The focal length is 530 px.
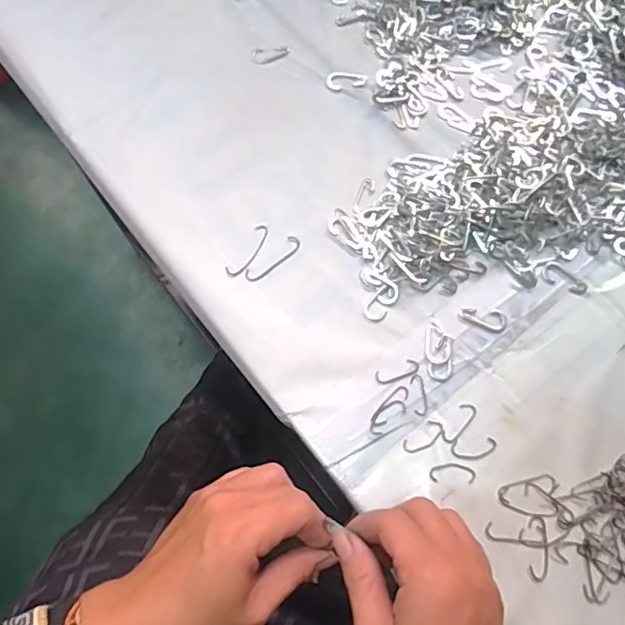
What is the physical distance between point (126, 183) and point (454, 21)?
1.157 ft

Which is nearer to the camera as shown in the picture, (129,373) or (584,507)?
(584,507)

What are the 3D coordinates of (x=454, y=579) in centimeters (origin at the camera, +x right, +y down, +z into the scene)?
(6.3, 11.8, 23.4)

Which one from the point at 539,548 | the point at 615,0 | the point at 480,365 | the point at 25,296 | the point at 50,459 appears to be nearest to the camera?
the point at 539,548

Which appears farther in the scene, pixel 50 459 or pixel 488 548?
pixel 50 459

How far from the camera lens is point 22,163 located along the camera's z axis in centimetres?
145.5

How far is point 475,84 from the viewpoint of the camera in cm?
50.0

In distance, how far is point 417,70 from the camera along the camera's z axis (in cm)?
50.5

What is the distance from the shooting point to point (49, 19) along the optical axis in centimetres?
52.6

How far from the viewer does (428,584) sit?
0.23 metres

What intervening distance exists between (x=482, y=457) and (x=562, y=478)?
56mm

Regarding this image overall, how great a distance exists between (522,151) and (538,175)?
32 mm

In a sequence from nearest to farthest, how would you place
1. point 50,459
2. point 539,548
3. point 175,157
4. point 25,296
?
point 539,548 → point 175,157 → point 50,459 → point 25,296

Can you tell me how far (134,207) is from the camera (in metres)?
0.45

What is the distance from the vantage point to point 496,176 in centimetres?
44.9

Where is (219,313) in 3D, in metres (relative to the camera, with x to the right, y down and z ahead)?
(-0.074, 0.001, 0.419)

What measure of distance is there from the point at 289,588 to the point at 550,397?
0.773 feet

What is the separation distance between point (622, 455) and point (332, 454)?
208 millimetres

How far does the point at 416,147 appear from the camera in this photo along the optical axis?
18.57 inches

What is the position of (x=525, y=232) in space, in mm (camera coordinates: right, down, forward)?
(175, -66, 436)

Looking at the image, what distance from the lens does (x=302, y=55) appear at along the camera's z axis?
0.51m

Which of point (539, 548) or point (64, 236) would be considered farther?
point (64, 236)

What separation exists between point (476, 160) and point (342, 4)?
229 millimetres
